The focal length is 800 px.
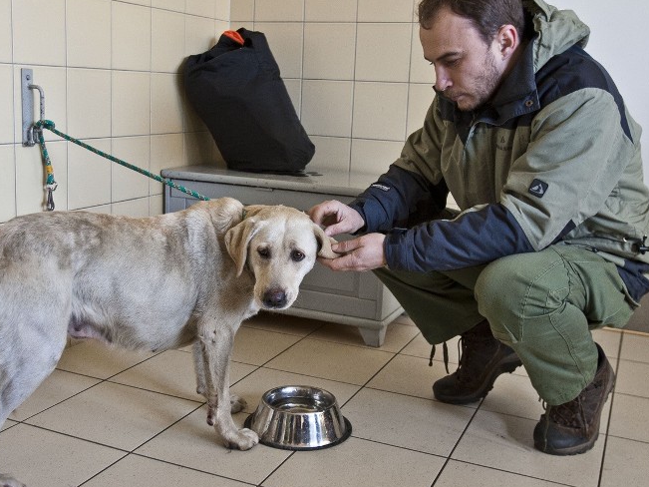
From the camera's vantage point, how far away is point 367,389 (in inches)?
112

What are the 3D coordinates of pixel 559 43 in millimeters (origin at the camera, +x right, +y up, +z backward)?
(659, 561, -2266)

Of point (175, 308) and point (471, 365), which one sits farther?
point (471, 365)

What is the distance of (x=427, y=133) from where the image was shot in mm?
2729

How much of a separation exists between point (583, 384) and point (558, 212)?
53cm

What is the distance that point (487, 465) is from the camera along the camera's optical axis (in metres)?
2.29

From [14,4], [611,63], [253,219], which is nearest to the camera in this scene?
[253,219]

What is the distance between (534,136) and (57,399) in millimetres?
1709

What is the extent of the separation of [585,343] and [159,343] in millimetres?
1212

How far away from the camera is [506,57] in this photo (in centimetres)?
228

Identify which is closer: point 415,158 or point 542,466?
point 542,466

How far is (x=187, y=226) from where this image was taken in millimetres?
2262

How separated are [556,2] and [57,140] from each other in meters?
2.26

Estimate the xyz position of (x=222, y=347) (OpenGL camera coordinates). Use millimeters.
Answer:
(-294, -301, -2290)

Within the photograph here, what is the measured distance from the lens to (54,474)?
2.09m

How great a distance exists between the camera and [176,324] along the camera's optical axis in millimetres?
2257

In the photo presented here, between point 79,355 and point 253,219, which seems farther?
point 79,355

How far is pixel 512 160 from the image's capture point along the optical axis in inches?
91.5

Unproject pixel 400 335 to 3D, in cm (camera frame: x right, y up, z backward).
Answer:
(33, -40, -348)

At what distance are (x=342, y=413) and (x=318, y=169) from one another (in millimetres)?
1586

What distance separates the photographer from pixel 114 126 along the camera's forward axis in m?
3.20

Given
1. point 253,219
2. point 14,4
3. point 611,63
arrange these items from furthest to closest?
point 611,63 → point 14,4 → point 253,219

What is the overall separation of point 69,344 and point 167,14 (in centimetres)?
150
